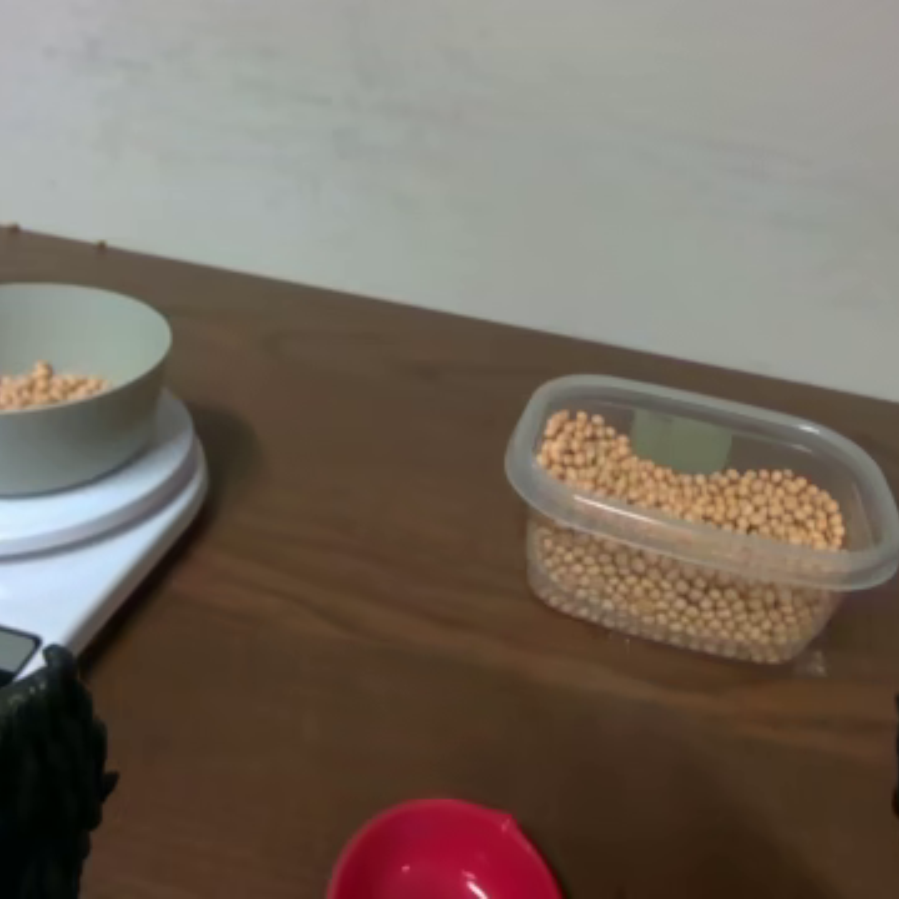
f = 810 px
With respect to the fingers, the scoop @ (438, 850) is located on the left.
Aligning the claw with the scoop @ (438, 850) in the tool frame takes 0.014 m left and 0.129 m down.
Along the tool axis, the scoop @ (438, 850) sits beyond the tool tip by 0.089 m.
